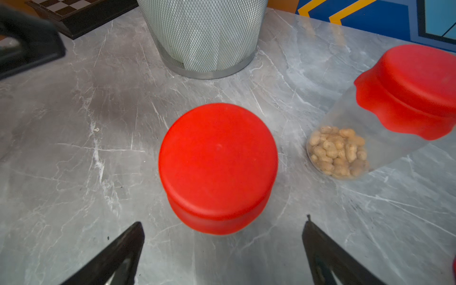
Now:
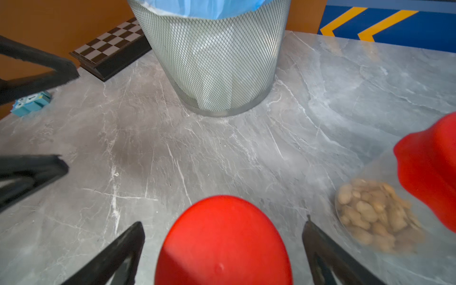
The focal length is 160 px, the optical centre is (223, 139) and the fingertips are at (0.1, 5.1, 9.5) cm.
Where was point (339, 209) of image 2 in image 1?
[310, 151]
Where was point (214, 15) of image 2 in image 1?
out of view
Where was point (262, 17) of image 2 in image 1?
out of view
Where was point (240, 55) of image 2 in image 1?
[229, 9]
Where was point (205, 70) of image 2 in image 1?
[194, 22]
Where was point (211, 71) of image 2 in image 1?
[200, 24]
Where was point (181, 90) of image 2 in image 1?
[165, 51]
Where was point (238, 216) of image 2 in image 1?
[231, 114]
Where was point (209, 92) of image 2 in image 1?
[197, 49]
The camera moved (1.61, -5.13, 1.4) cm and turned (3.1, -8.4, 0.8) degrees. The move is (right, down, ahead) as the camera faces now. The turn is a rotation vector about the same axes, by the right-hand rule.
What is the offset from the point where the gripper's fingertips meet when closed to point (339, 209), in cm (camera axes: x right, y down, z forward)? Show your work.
In image 1: (310, 151)
Lens distortion: small
Corrected for the turn = (310, 151) rotated by (-3.1, 8.4, -0.8) degrees = (344, 160)
Disparity in y = 160 − 209 = -49 px
Pixels from centre = 160 − 139 = 21 px
Depth = (focal length × move down − pixels from centre × move ahead) / disparity = (160 × (-5.13) − 21 × 1.4) / (-49) = (-820.8 − 29.4) / (-49) = -850.2 / (-49) = 17.4 cm
Right of the camera ≈ 12.7 cm
Down from the camera ≈ 7.1 cm
From the fingertips = (right, down, depth) − fingertips = (12.7, 7.1, 17.4) − (0.1, 5.1, 9.5) = (12.6, 2.0, 7.9) cm
Between the fingers? no
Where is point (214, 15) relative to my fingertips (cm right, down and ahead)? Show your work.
In image 1: out of view, so can't triangulate
Estimated depth ≈ 15.5 cm
Right of the camera ≈ -0.9 cm
Down from the camera ≈ -11.2 cm
From the fingertips = (right, down, depth) − fingertips = (-0.9, -11.2, 15.5) − (0.1, 5.1, 9.5) = (-1.0, -16.3, 6.0) cm
Between the fingers? no
